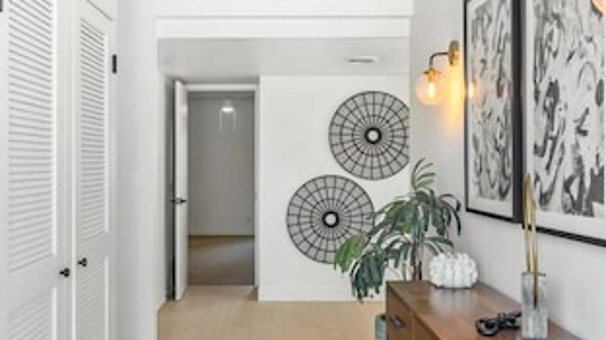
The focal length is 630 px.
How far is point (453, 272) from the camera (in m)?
2.624
